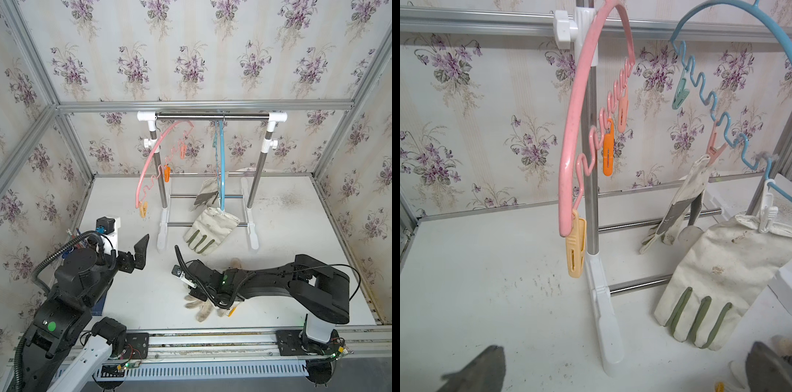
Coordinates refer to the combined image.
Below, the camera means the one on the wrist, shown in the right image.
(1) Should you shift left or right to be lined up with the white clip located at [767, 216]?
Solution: right
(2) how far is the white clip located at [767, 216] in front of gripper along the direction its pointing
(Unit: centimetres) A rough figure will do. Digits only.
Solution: 24
